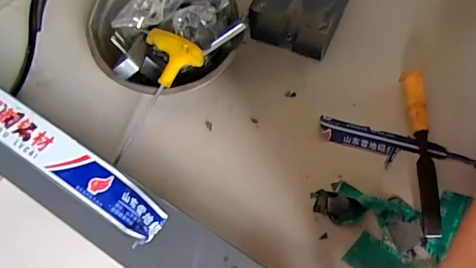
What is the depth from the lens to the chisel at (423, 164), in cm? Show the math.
Edges: (411, 70), (433, 238)
True span parallel to the image plane ≈ 19.4 cm
Span in pixels = √((433 - 411)² + (238 - 70)²) = 169 px
Focal length ≈ 410 px
Depth = focal length × true span / span in pixels = 410 × 19.4 / 169 = 47.1 cm
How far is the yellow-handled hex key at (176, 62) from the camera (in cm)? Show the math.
Edges: (154, 28), (117, 165)
True span parallel to the image plane ≈ 16.4 cm
Span in pixels = √((154 - 117)² + (165 - 28)²) = 142 px
Depth = focal length × true span / span in pixels = 410 × 16.4 / 142 = 47.4 cm
